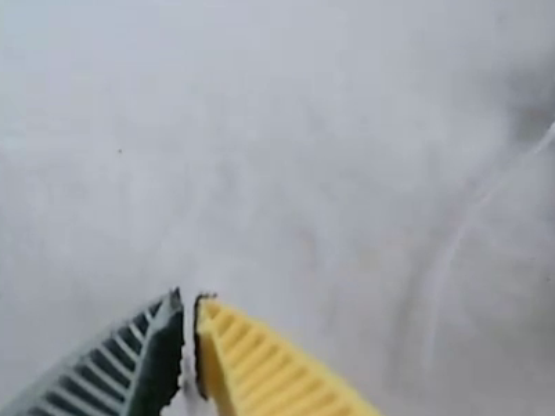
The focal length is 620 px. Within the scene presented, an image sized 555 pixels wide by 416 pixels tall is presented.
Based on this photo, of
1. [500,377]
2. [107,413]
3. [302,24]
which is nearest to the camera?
[107,413]

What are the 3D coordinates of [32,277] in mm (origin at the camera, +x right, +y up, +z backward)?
(-82, -23, -206)

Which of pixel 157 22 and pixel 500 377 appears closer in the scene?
pixel 500 377

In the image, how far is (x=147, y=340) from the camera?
111 millimetres

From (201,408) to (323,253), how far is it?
0.060m

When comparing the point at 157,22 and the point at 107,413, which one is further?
the point at 157,22

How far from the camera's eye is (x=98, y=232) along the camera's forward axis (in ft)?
0.692

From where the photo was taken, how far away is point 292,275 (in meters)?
0.197

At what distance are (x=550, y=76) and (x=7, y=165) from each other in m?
0.197

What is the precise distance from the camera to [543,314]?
0.611ft

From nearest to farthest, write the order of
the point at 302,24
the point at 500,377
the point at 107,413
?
the point at 107,413, the point at 500,377, the point at 302,24

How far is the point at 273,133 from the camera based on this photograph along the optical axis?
222 mm

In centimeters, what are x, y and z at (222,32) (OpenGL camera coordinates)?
(-2.2, 7.0, -24.6)

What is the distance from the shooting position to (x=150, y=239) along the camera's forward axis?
0.208 m

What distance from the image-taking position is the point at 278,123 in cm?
22.4

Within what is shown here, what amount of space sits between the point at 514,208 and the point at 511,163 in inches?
0.63

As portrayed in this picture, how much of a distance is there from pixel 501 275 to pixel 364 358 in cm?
4.8

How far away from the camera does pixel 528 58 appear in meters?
0.227

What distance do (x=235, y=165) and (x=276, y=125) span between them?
0.070 feet

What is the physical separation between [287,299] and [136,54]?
0.392 feet

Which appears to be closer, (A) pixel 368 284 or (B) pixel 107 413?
(B) pixel 107 413

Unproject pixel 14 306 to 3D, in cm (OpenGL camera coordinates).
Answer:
(-8.7, -3.2, -20.1)

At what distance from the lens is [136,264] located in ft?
0.669
